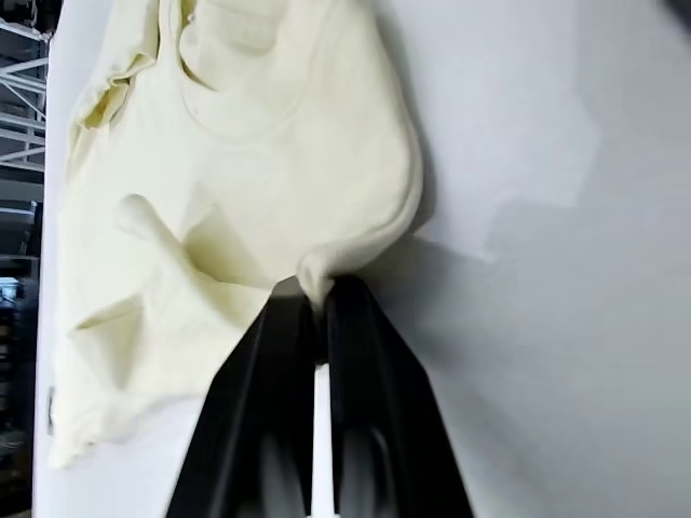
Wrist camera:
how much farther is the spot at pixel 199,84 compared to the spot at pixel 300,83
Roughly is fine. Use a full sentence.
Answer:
Subtracting the depth of the spot at pixel 300,83 from that of the spot at pixel 199,84 gives 61 mm.
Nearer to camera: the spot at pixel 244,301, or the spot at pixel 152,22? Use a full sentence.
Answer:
Between the spot at pixel 244,301 and the spot at pixel 152,22, the lens is nearest to the spot at pixel 244,301.
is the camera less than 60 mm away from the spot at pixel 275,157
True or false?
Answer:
False
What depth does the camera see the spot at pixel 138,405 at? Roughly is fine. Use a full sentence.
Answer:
The distance between the lens and the spot at pixel 138,405 is 209 mm.
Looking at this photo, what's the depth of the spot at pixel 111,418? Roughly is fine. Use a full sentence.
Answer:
The depth at the spot at pixel 111,418 is 235 mm.
